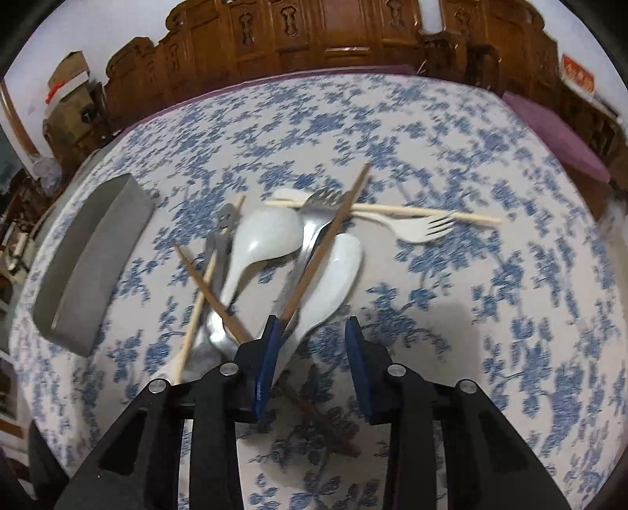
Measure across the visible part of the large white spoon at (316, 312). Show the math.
Real span ≈ 1.8 cm
Endpoints: (301, 304), (328, 318)
Span in the image = √((328 − 301)² + (318 − 304)²) = 30 px
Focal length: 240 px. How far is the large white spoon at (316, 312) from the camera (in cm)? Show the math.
Depth = focal length × real span ÷ span in the image = 240 × 1.8 ÷ 30 = 14.4 cm
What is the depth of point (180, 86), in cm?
96.3
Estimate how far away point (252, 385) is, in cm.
7.2
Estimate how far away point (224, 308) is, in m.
0.153
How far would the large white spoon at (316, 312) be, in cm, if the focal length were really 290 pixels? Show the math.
Depth = focal length × real span ÷ span in the image = 290 × 1.8 ÷ 30 = 17.4 cm
